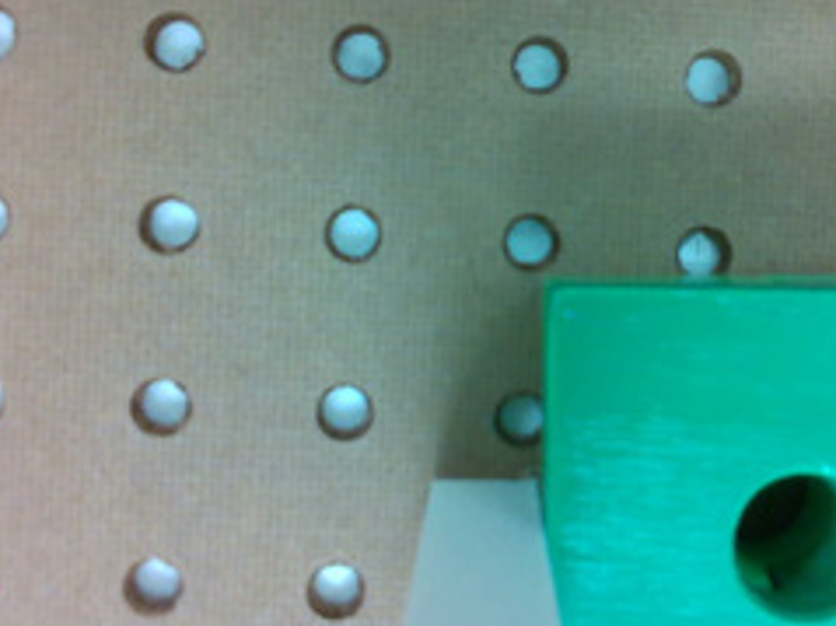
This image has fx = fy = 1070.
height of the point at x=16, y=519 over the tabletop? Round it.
Its height is 0.00 m.

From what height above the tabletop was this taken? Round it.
It's 0.15 m up.

